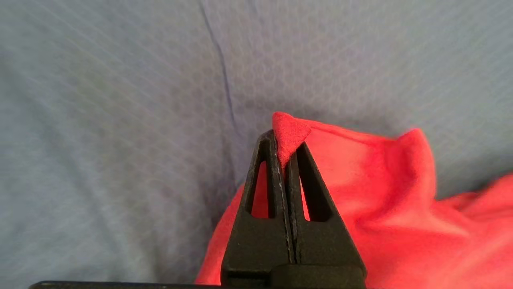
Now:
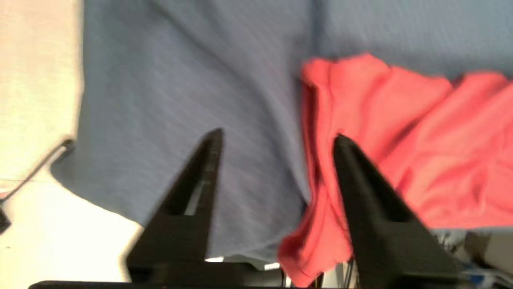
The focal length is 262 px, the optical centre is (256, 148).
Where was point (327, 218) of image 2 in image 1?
out of view
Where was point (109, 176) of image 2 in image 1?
out of view
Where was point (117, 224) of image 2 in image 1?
out of view
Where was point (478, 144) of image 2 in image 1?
out of view
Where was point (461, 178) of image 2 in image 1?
out of view
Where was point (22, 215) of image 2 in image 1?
out of view
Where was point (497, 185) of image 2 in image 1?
out of view
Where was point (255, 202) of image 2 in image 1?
out of view
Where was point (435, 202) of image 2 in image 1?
out of view
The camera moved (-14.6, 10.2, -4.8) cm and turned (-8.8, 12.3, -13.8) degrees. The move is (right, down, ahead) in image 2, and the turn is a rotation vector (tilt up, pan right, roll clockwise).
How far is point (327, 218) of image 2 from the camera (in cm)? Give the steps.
Same point in image 1: out of view, so can't triangulate
Estimated depth ≈ 20.2 cm
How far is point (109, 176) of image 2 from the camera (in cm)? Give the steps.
Same point in image 1: out of view, so can't triangulate
Estimated depth ≈ 19.4 cm
